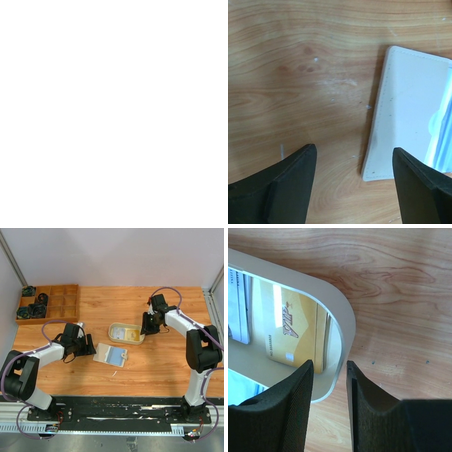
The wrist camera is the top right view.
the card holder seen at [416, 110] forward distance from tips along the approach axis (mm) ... 37
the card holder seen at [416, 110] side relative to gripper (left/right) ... right
